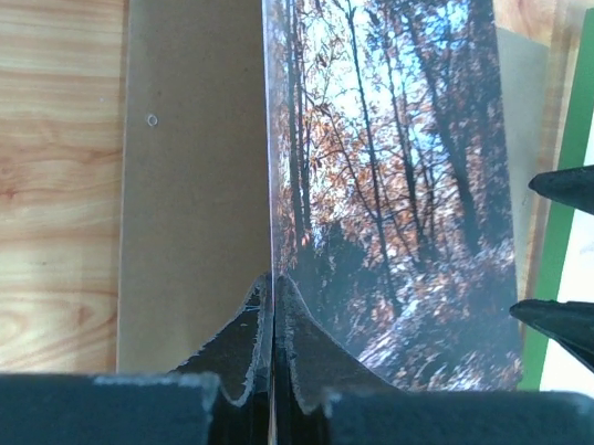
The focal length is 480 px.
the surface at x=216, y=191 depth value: 20.7 centimetres
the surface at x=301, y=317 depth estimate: 10.7 centimetres
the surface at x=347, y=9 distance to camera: 21.0 centimetres
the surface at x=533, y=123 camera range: 35.6 centimetres
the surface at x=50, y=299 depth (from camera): 18.9 centimetres
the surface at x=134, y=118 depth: 18.2 centimetres
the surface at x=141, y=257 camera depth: 19.0 centimetres
